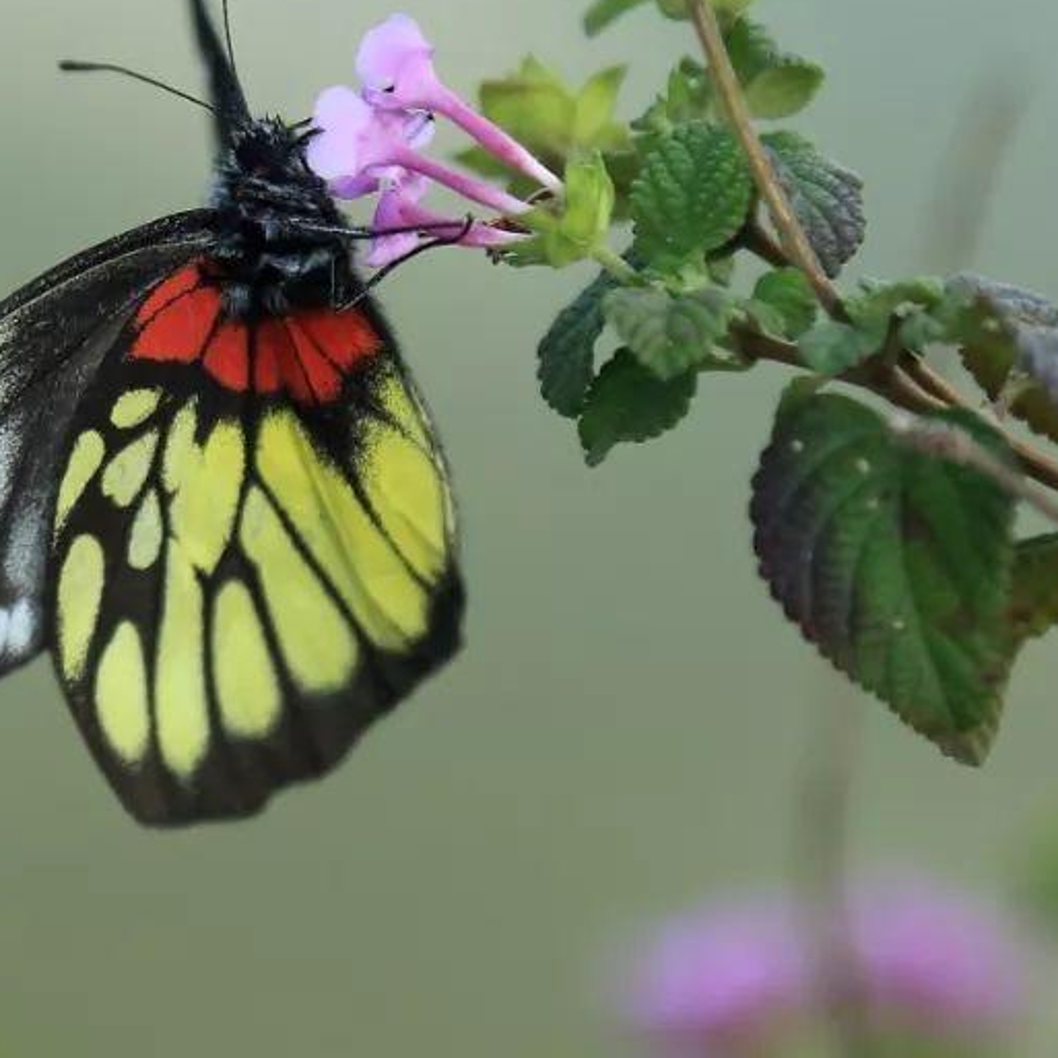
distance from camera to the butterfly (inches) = 7.3
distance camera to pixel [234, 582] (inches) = 7.5
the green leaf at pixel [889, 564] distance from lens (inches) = 5.3
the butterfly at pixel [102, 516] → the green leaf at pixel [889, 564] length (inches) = 2.5
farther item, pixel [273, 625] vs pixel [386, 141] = pixel [273, 625]
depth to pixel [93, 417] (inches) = 7.3
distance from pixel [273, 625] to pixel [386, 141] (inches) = 1.7
